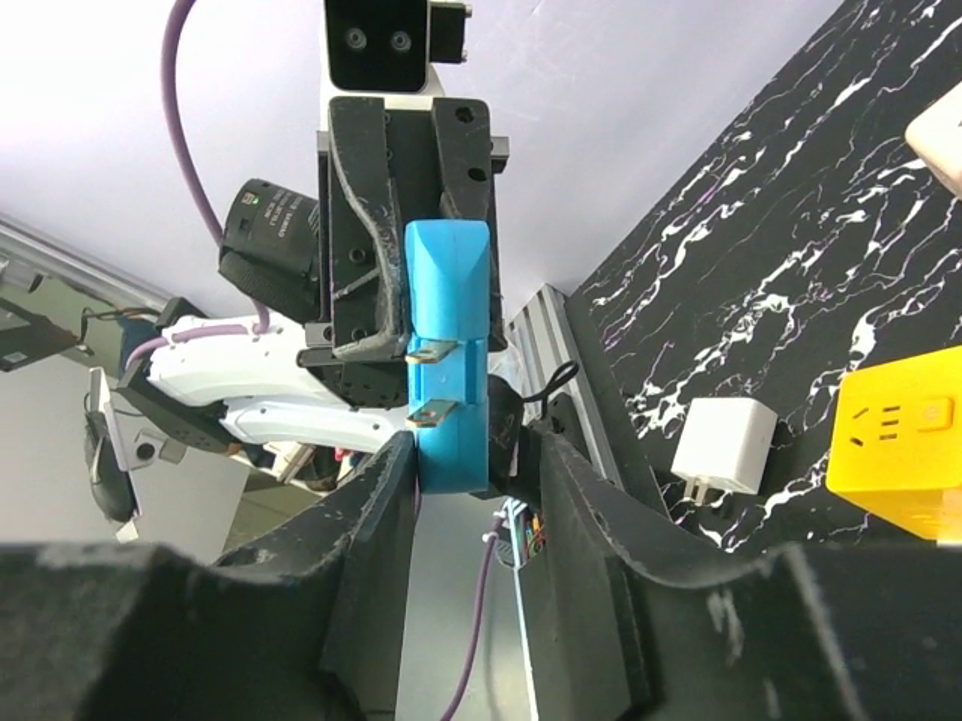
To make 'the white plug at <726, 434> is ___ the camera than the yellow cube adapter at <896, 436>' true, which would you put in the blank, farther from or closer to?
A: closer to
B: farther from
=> B: farther from
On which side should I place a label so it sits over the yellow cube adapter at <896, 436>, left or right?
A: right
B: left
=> A: right
